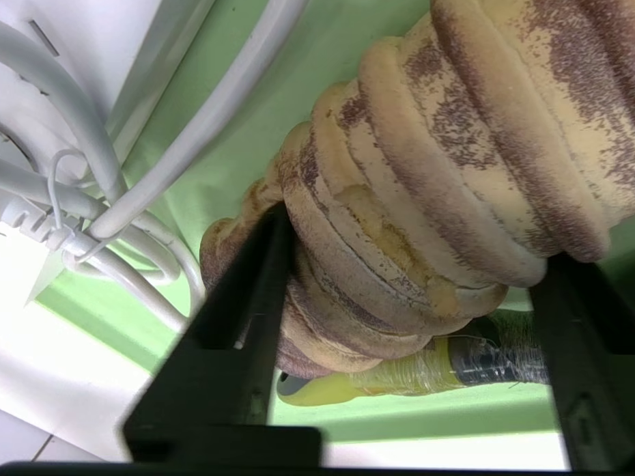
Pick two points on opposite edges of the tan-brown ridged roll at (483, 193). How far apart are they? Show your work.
Physical span ≈ 5.7 cm
Endpoints: (404, 35), (530, 286)
Apparent span = √((530 - 404)² + (286 - 35)²) = 281 px
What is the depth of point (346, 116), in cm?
9.1
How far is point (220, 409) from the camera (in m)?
0.070
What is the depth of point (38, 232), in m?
0.120
